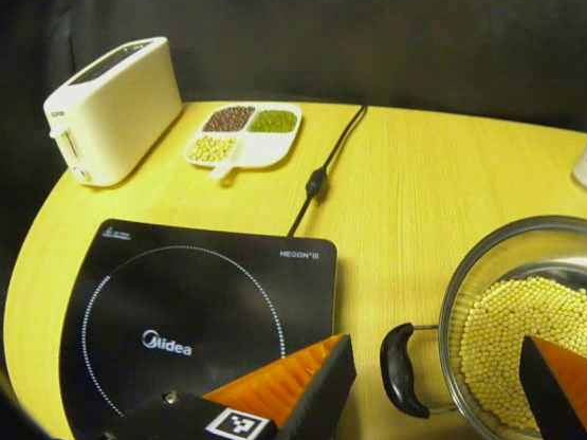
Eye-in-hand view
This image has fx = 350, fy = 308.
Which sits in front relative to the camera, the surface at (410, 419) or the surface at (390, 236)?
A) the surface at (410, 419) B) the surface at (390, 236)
A
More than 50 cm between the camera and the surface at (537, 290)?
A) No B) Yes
A
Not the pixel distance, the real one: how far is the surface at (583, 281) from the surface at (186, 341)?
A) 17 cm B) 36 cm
B
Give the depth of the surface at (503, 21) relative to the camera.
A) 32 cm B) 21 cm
A
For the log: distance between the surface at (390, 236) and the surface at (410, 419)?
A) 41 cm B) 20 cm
B
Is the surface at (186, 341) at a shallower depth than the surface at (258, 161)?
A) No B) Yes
B
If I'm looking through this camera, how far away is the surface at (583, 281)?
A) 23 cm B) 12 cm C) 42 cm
A
